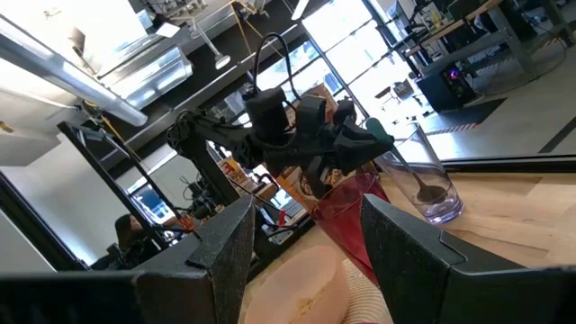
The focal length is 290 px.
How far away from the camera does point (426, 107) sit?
13.053ft

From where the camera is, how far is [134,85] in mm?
3478

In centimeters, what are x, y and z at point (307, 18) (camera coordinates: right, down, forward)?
(28.7, -208.5, 424.6)

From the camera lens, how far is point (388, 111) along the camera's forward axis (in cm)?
422.1

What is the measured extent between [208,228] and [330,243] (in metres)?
0.577

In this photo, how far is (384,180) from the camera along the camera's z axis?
28.14 inches

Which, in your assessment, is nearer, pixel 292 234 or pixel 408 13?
pixel 292 234

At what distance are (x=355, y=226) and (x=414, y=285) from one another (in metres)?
0.247

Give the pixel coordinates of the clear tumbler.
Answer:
(432, 184)

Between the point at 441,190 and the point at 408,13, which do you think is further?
the point at 408,13

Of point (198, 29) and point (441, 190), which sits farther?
point (198, 29)

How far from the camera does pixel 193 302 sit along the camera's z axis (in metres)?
0.054

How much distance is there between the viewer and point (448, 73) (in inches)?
133.38

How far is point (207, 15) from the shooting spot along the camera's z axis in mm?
3541

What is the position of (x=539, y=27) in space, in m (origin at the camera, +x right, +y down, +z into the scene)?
(2.663, -1.421, 3.071)

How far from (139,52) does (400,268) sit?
3.740 meters

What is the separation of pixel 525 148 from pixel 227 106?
3463 mm

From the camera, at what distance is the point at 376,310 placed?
37.6cm
